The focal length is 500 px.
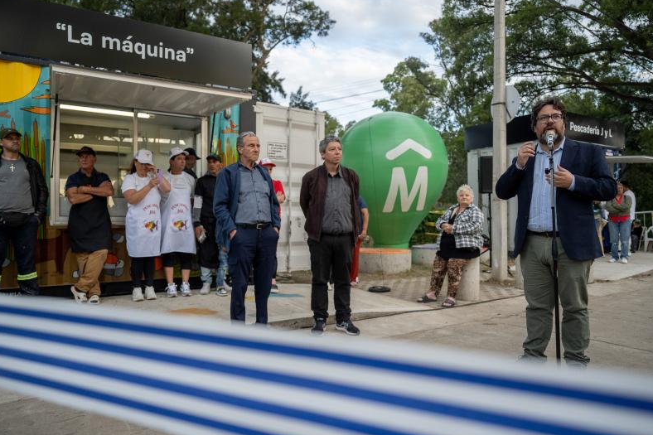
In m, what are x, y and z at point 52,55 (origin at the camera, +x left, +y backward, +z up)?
(3.23, -5.84, 1.91)

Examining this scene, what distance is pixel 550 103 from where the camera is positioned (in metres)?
3.39

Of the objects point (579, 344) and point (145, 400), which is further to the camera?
point (579, 344)

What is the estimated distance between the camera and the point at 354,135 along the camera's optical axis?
1017cm

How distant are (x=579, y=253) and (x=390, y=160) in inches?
253

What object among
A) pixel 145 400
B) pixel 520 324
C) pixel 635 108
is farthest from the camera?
pixel 635 108

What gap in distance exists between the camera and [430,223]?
1396 cm

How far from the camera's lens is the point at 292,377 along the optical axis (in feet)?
3.79

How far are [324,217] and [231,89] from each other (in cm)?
258

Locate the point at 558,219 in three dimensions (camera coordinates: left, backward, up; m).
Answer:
(-1.56, -3.35, -0.02)

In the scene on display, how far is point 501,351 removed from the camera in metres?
4.46

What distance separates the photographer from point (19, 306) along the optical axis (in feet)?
6.00

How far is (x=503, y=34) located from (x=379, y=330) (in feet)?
19.2

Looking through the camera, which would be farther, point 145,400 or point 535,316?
point 535,316

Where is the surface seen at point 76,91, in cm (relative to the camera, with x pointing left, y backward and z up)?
(311, -617, 157)

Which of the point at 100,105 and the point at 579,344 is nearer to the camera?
the point at 579,344

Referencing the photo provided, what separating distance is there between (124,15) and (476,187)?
694 inches

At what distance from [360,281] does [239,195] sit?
15.4 ft

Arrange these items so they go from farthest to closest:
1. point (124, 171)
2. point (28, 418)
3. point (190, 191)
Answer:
point (124, 171), point (190, 191), point (28, 418)

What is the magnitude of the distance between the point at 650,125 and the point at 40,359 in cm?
2610

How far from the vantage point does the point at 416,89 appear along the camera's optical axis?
40583 mm

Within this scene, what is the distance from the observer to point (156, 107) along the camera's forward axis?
7.14 metres

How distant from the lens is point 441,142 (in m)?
10.3
